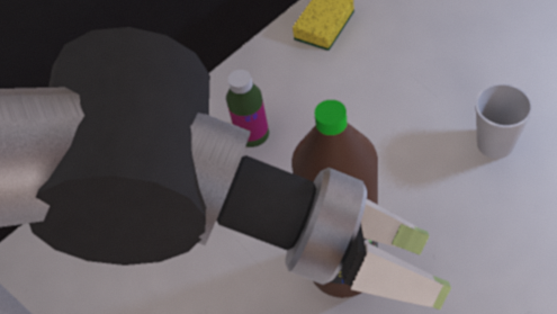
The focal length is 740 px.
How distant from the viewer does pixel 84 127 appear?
0.442 metres

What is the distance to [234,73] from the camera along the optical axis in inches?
38.84

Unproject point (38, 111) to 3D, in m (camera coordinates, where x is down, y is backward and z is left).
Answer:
(-0.025, -0.438, 0.136)

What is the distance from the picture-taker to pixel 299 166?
0.734 metres

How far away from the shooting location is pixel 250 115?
100.6 centimetres

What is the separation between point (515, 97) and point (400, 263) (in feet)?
1.937

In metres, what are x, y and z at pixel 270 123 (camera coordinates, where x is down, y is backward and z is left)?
(-0.049, -1.085, 0.011)

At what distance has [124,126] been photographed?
44.1 centimetres

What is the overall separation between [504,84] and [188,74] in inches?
23.60

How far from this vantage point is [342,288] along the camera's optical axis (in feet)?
2.922

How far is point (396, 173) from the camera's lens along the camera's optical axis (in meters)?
1.010

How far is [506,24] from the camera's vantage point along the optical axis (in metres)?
1.149
